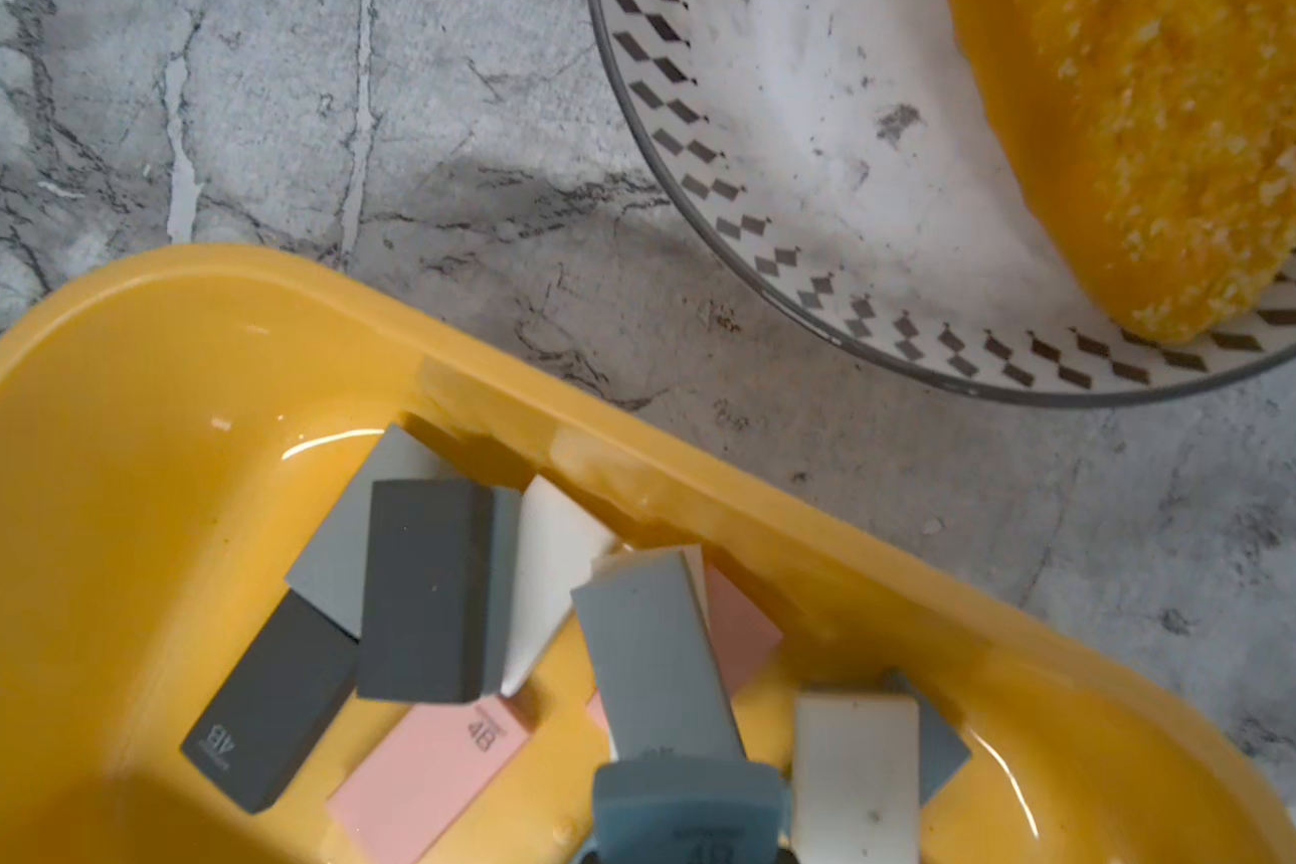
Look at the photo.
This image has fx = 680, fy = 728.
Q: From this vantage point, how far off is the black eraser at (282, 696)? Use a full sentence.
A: From where the picture was taken, the black eraser at (282, 696) is about 0.163 m away.
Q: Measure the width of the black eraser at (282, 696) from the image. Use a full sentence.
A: The black eraser at (282, 696) has a width of 0.026 m.
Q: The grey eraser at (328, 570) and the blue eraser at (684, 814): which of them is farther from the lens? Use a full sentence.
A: Of the grey eraser at (328, 570) and the blue eraser at (684, 814), the camera is farther from the grey eraser.
